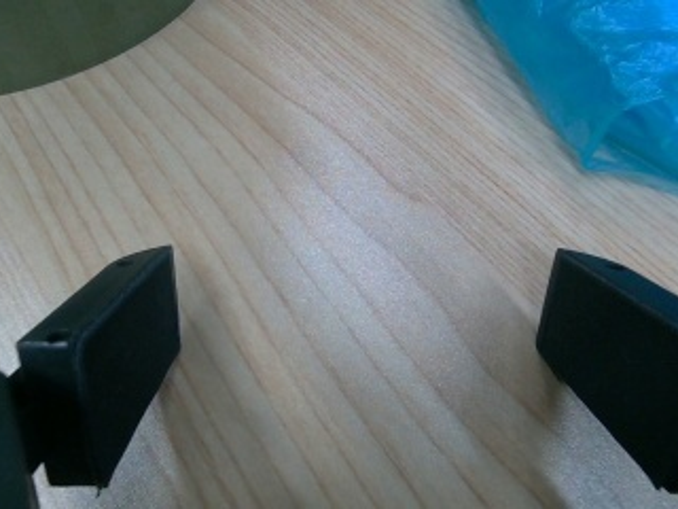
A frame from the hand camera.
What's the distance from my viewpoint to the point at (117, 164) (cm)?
12.1 cm

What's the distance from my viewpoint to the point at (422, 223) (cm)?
11.7 cm

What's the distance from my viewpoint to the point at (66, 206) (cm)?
11.4 cm

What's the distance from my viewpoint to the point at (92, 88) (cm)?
13.4 cm

